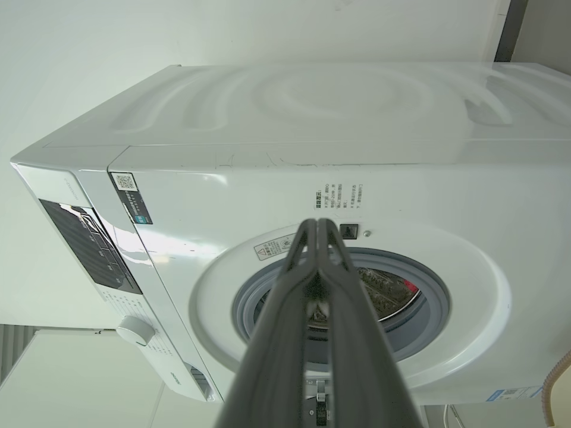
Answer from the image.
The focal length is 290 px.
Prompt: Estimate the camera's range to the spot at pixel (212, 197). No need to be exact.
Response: 0.31 metres.

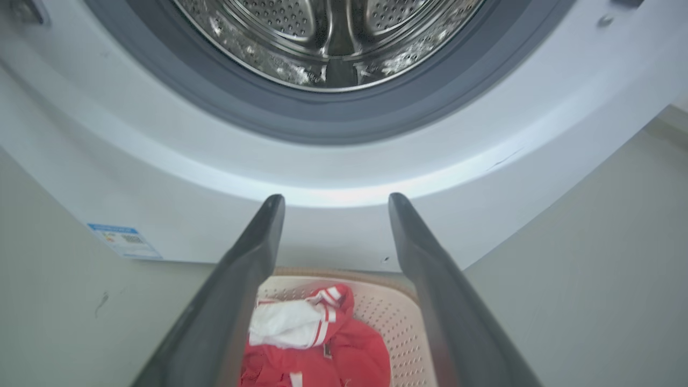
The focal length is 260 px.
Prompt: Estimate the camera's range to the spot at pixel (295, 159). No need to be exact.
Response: 0.29 metres.

